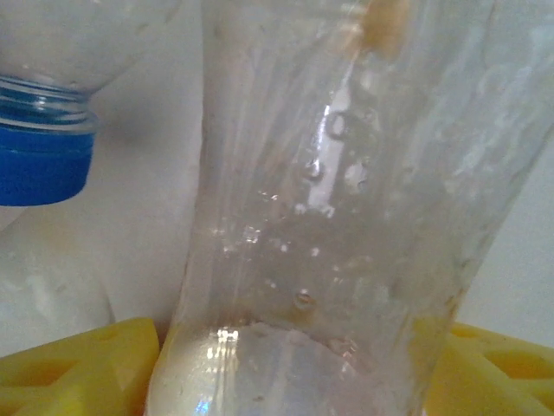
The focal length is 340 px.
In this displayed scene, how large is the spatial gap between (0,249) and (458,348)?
0.468ft

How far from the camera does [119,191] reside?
0.107 metres

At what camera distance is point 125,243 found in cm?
11.2

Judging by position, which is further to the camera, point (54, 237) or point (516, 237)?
point (54, 237)

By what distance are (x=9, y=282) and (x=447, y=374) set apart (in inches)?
5.48

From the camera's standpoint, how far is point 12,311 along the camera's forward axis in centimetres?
12.2

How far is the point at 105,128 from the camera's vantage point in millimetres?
101

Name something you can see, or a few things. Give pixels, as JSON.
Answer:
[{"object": "clear bottle", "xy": [329, 216]}]

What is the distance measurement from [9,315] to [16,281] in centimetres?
1.5

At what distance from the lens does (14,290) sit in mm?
119

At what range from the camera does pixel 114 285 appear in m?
0.119

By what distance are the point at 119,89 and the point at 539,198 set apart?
0.386 ft

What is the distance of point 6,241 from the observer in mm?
116

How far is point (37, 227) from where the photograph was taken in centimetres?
11.5

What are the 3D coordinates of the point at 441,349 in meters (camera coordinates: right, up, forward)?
(0.038, -0.033, 0.078)

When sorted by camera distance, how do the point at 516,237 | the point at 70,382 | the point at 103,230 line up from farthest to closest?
the point at 103,230 > the point at 516,237 > the point at 70,382

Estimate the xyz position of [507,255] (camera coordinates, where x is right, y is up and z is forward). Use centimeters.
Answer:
(6.4, -1.3, 9.4)

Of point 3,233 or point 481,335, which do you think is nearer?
point 481,335
